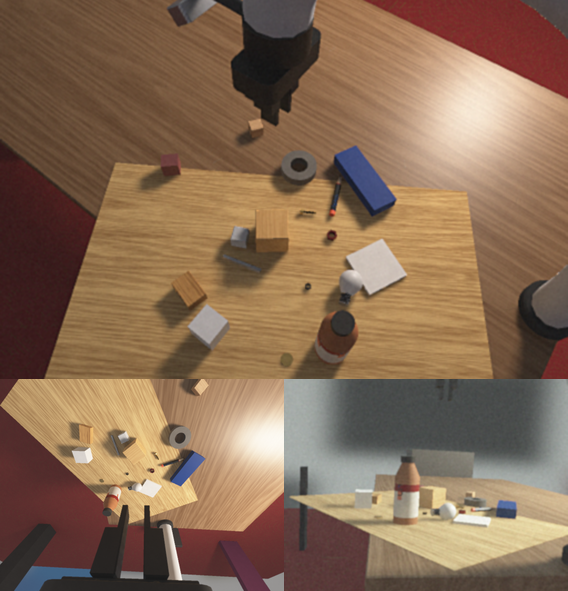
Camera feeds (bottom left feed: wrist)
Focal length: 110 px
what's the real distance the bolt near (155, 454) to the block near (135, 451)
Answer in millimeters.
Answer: 82
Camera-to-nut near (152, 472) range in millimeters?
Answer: 418
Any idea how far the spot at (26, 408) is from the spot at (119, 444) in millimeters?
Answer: 282
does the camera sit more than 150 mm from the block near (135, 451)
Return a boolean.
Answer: true
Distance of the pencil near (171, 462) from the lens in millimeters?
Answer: 388
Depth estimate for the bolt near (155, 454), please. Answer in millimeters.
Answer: 373
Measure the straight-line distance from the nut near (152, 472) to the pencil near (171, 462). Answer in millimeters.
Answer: 78
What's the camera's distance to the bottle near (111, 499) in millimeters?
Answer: 389
